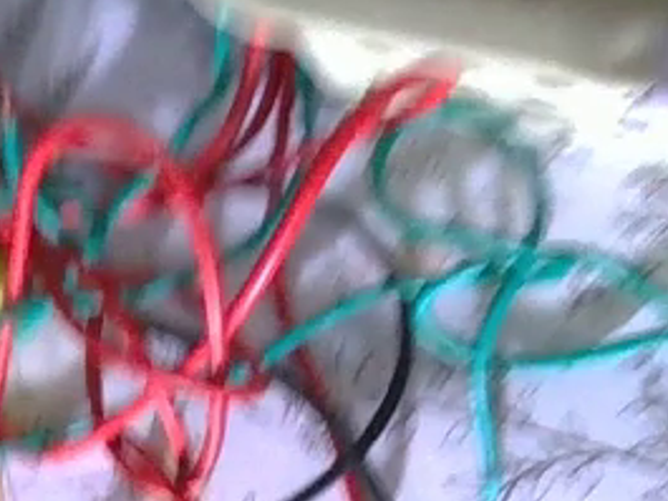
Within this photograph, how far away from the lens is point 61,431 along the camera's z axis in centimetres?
20.7

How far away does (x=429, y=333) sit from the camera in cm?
19.8

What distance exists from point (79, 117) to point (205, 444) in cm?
7.8

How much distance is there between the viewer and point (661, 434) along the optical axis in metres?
0.188

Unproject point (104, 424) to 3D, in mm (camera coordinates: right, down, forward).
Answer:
(-48, 36, 201)

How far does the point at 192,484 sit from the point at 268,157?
2.76 inches

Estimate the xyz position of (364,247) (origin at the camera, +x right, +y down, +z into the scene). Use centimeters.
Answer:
(0.6, 0.0, 20.3)

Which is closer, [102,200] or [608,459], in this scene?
[608,459]

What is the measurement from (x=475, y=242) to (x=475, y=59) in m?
0.080

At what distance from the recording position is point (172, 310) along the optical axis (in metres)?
0.208

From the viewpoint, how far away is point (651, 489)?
0.187 metres

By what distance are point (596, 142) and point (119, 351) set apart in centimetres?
10.4

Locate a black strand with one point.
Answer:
[397, 391]

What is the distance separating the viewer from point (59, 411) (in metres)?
0.208

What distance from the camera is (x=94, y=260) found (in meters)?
0.211

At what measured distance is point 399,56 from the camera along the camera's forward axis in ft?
0.424

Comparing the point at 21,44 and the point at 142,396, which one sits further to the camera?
the point at 21,44
